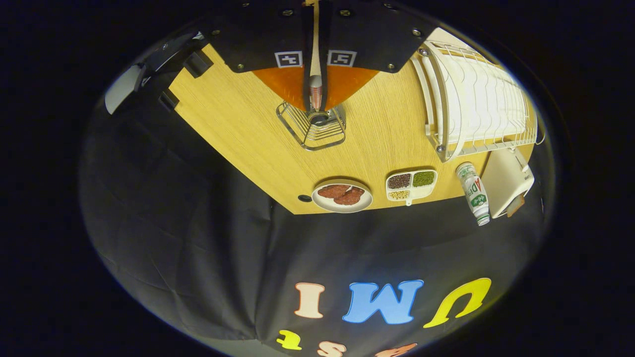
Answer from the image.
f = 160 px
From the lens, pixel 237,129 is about 331 millimeters away.
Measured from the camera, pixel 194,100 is 258 millimeters away.
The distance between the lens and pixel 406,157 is 345 millimeters.
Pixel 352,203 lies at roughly 518 millimeters from the camera.
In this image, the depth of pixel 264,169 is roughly 459 millimeters.
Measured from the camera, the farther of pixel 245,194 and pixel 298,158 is pixel 245,194.
